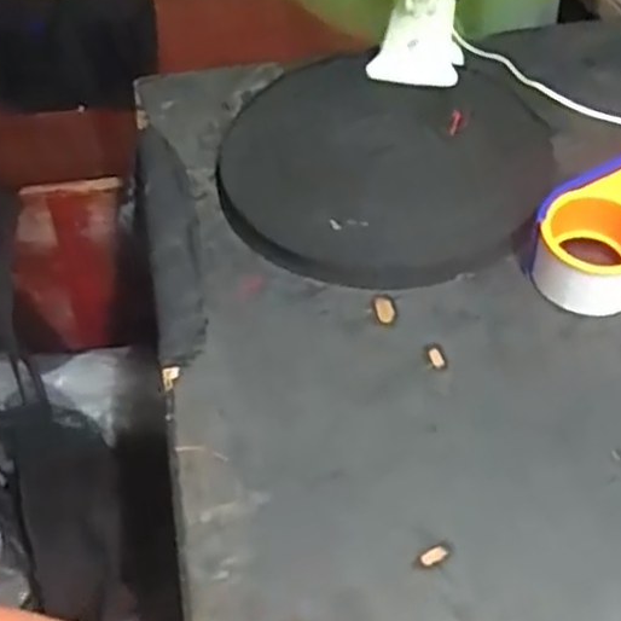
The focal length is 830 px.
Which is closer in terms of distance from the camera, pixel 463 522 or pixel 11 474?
pixel 463 522

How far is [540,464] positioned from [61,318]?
0.78m

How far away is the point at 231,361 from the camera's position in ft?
1.89

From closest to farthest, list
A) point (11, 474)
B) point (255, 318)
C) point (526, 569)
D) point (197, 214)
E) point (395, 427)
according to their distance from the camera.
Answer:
point (526, 569)
point (395, 427)
point (255, 318)
point (197, 214)
point (11, 474)

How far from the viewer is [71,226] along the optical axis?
1.02 metres

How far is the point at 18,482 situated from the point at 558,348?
659mm

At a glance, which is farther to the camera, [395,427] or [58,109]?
[58,109]

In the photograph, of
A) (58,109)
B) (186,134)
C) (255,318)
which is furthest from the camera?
(58,109)

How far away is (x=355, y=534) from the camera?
1.576ft

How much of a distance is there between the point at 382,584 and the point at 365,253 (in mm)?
255

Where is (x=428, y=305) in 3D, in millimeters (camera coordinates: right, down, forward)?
(88, -4, 616)

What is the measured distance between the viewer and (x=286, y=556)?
18.80 inches

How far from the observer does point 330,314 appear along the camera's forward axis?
600 mm

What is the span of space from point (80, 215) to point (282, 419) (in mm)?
570

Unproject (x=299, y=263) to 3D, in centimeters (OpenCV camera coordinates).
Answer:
(-0.9, -3.6, 63.4)

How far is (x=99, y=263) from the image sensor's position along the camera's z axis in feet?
3.50

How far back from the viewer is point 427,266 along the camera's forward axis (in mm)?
627

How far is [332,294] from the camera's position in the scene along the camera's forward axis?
2.020ft

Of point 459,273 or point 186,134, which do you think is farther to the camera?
point 186,134

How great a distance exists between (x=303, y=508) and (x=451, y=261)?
0.23 metres

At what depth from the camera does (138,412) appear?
3.293 ft

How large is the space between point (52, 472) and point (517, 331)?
600mm

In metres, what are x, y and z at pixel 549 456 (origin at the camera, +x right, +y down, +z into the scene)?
(0.145, 0.088, 0.506)
